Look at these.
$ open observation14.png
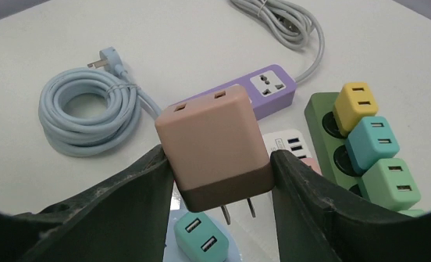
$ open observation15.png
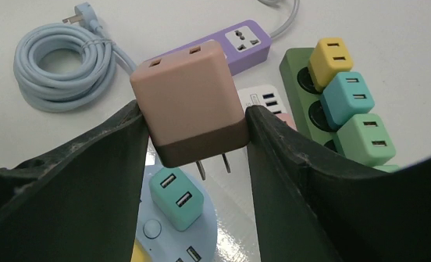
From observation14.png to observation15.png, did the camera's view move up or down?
Down
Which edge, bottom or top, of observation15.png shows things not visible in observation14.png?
Bottom
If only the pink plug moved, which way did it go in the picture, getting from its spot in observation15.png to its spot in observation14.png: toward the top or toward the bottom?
Toward the bottom
